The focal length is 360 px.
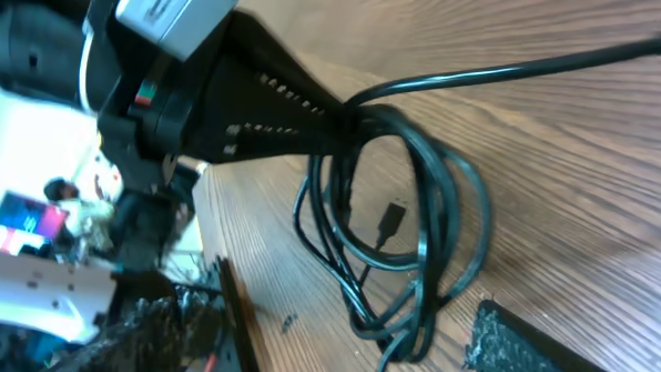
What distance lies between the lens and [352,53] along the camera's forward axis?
563 millimetres

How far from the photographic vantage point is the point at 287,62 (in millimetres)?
167

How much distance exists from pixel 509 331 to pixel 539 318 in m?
0.177

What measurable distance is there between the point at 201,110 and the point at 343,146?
7.1 cm

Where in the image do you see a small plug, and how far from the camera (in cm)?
(392, 222), 34.0 cm

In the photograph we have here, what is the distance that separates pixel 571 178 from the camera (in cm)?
23.7

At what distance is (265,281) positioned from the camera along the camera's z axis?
48.3cm

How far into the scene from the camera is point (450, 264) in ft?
0.921

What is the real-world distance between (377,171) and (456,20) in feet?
0.630

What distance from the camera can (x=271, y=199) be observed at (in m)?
0.570

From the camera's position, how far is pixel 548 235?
234mm

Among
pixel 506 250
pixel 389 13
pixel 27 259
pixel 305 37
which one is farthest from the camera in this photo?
pixel 305 37

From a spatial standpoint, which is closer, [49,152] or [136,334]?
[136,334]

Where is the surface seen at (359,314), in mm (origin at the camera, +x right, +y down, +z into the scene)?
(15, 68, 189)

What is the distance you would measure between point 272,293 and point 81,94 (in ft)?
1.167

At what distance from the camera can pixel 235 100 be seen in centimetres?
14.9

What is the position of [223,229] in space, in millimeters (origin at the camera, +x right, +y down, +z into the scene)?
(-199, 80, 672)

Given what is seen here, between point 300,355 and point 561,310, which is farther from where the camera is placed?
point 300,355
